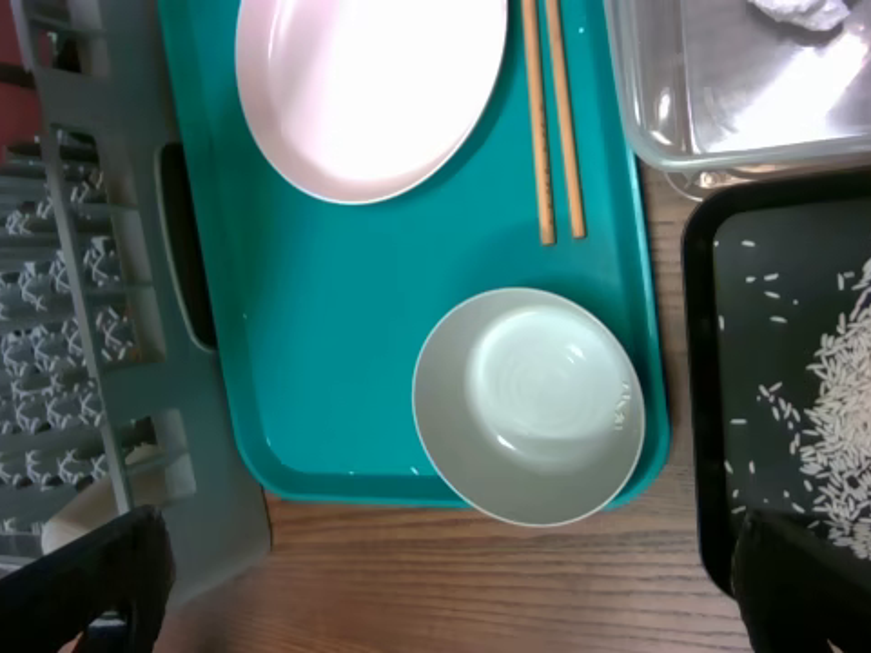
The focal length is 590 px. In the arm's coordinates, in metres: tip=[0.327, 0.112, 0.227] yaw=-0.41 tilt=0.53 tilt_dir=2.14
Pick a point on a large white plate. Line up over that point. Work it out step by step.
Large white plate: at (365, 71)
Going straight down, the gripper lands at: (647, 337)
Offset right in the picture: about -0.173 m
Offset up in the picture: about 0.149 m
Picture right, in the arm's axes = (cos(yaw), sin(yaw)) = (cos(-0.41), sin(-0.41)) = (0.917, -0.399)
Picture up, in the arm's axes = (-sin(yaw), cos(yaw)) = (0.399, 0.917)
Move = offset right * picture right + offset up * picture up = -0.173 * (0.917, -0.399) + 0.149 * (0.399, 0.917) = (-0.099, 0.206) m
Target = tip + move = (0.327, 0.112) + (-0.099, 0.206) = (0.228, 0.318) m
Distance to move = sqrt((-0.099)^2 + 0.206^2) = 0.229 m
Already lined up (within 0.02 m)? 0.229 >= 0.02, so no
